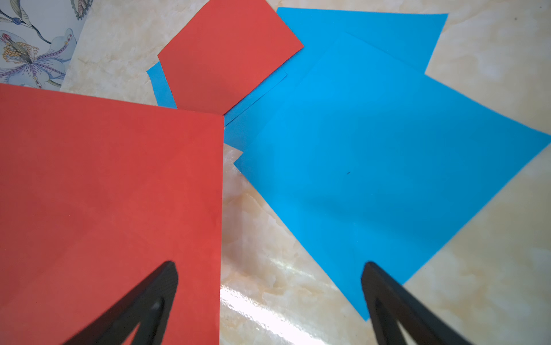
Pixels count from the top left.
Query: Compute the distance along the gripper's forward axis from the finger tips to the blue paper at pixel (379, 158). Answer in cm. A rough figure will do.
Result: About 10 centimeters.
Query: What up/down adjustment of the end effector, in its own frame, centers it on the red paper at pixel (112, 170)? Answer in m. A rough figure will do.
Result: The up/down offset of the red paper at pixel (112, 170) from the tool axis, in the tool frame, is 0.02 meters up.
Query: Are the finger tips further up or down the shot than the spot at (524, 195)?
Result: In the shot, the finger tips appear further down.
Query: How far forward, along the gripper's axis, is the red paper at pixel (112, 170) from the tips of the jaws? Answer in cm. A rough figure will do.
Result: About 6 centimeters.
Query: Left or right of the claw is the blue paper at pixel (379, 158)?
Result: The blue paper at pixel (379, 158)? right.
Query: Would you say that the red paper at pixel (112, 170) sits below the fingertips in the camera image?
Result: No.
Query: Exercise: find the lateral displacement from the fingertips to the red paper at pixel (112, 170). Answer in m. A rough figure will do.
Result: For the red paper at pixel (112, 170): 0.12 meters to the left.
